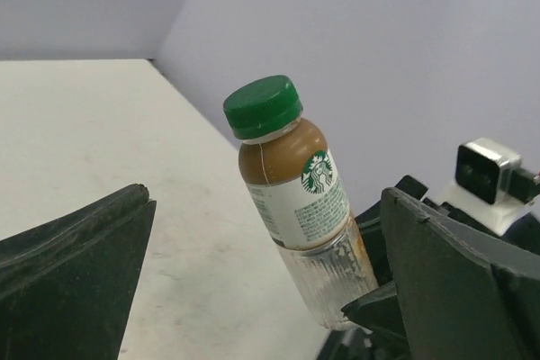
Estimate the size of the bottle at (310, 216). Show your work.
Physical size ~ 14.8 cm
Edge pixels: (249, 83), (349, 301)
Size in the image = sqrt((349 - 249)**2 + (301 - 83)**2) = 240 px
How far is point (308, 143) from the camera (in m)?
0.205
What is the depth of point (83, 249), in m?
0.098
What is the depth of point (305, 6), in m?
0.814
